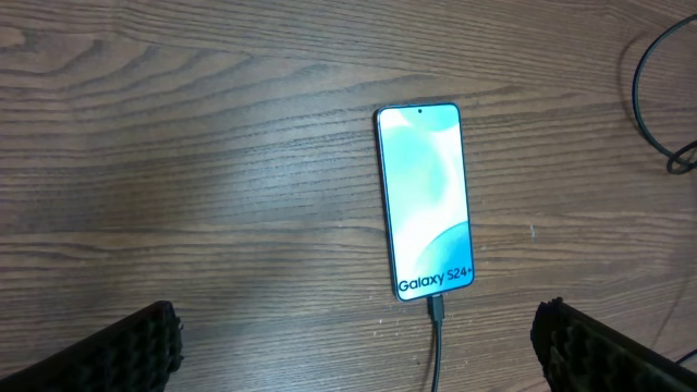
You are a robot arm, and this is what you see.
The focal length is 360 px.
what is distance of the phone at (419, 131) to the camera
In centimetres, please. Roughly 28.2 centimetres.
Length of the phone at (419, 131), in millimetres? close to 155 millimetres
